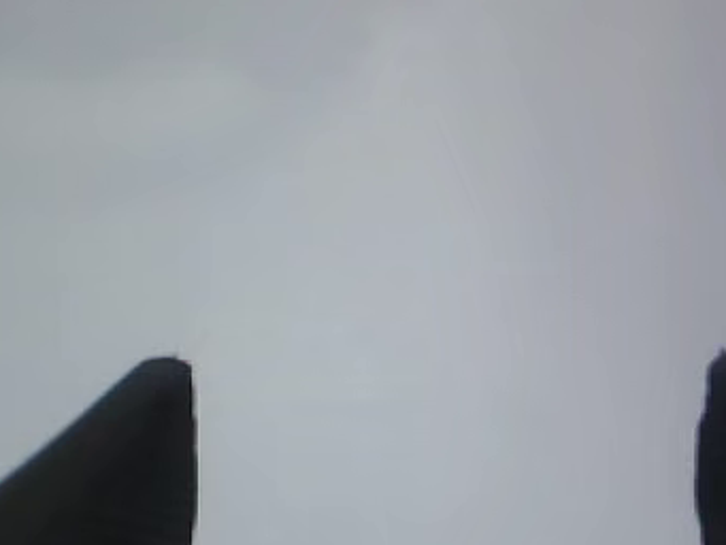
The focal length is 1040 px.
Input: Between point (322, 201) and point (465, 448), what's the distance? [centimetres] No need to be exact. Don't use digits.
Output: seven centimetres
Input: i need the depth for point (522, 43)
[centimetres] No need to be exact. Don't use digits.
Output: twenty-four centimetres
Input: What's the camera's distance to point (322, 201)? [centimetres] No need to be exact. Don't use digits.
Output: twenty-seven centimetres
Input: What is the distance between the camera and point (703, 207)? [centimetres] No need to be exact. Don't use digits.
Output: twenty-five centimetres
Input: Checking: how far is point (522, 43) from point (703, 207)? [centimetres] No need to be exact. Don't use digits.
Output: six centimetres
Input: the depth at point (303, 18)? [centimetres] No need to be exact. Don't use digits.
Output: twenty-five centimetres
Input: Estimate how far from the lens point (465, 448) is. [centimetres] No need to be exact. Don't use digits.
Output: twenty-eight centimetres
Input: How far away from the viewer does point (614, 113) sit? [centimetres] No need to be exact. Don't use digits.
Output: twenty-four centimetres
